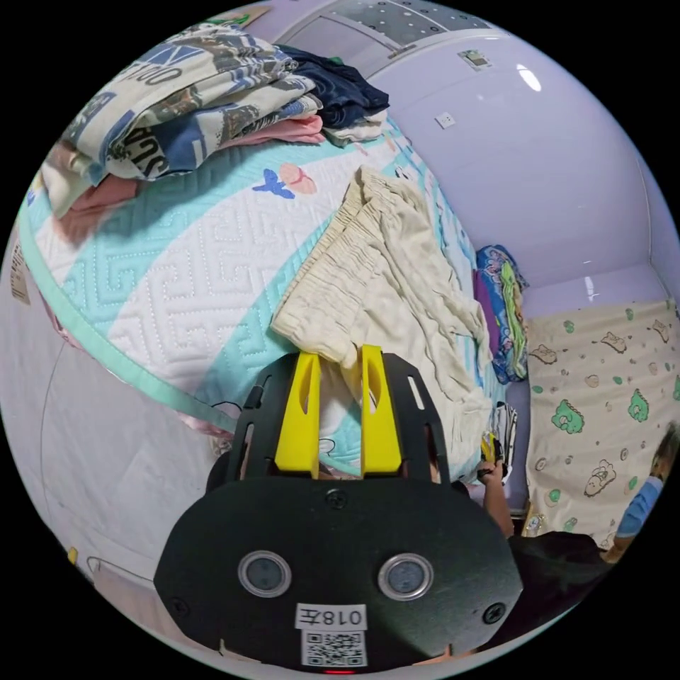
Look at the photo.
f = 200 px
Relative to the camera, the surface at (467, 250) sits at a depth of 112 centimeters.
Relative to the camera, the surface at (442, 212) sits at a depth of 80 centimeters.
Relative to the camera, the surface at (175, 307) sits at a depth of 11 centimeters.
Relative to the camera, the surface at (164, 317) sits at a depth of 10 centimeters.
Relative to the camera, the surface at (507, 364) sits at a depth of 101 centimeters.
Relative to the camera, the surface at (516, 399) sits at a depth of 109 centimeters.
